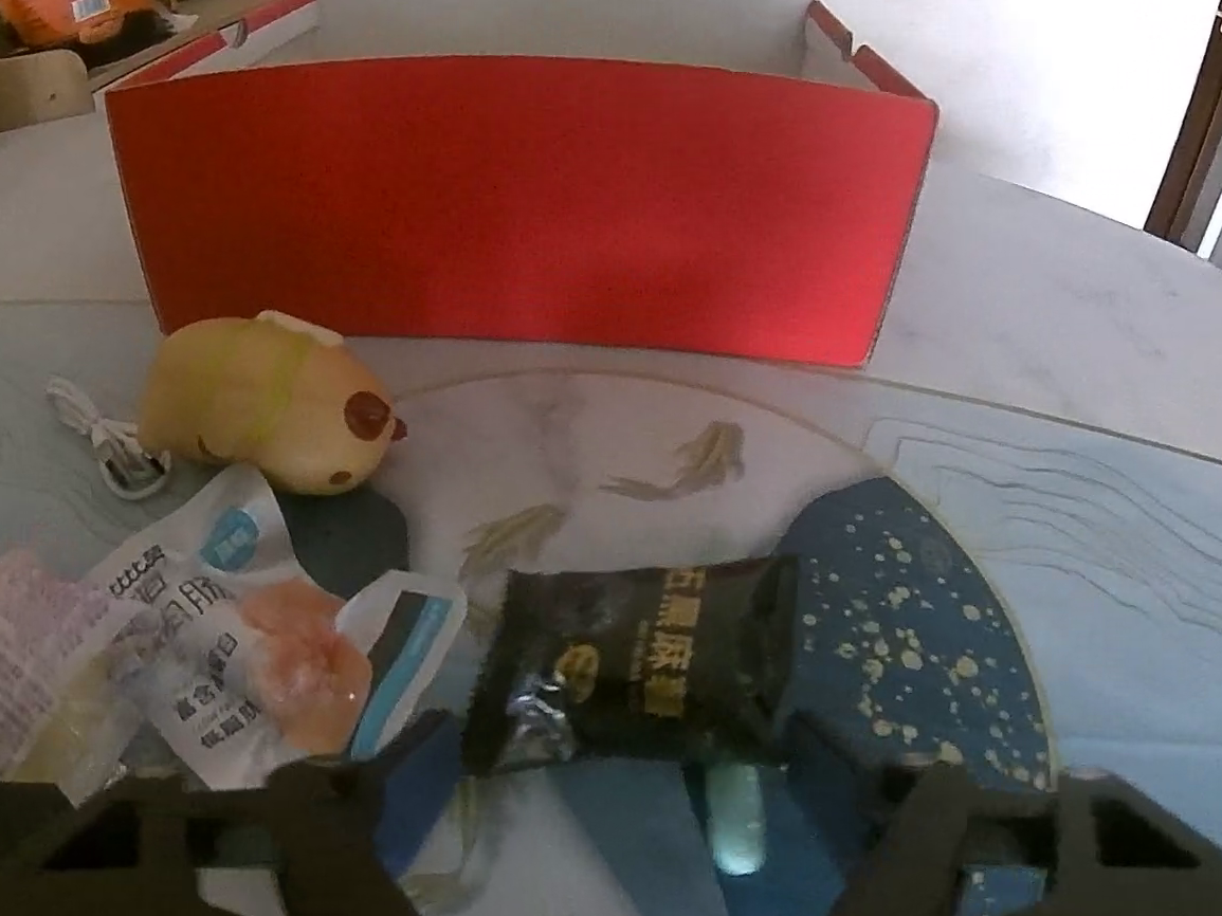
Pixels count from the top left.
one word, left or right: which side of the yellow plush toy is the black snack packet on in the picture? Right
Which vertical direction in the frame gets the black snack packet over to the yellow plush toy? Up
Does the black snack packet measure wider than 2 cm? Yes
